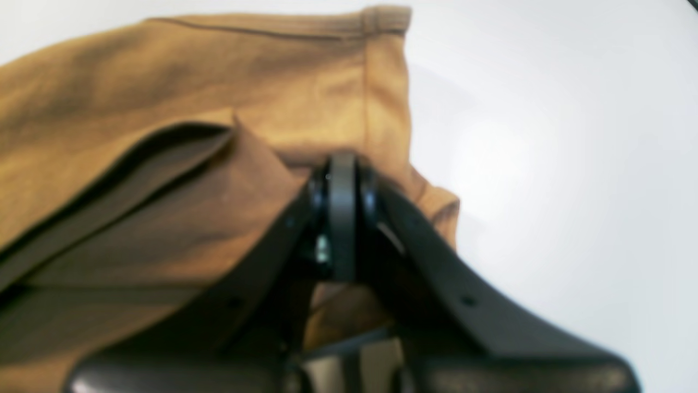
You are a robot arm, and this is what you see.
### How much distance lies between point <170, 332> and point <483, 319>, point to point (mm)? Say it as you would aloud.
fifty-two millimetres

### Does point <266, 260> sit beyond the 100 millimetres mark from the camera? Return a boolean.
false

### distance camera point <483, 319>
(in mm) Say it as you would aloud.
fifty-one millimetres

### Tell me how far into the scene point <245, 280> sits, measured from the camera. (in mm) Say it as you would aloud.
sixty-one millimetres

### How far is point <192, 340> from where the picture was taken (mm)? Say it as you would aloud.
forty-six millimetres

### So how far is point <192, 340> from point <266, 260> (mm)? Say it as you would aloud.
twenty-three millimetres

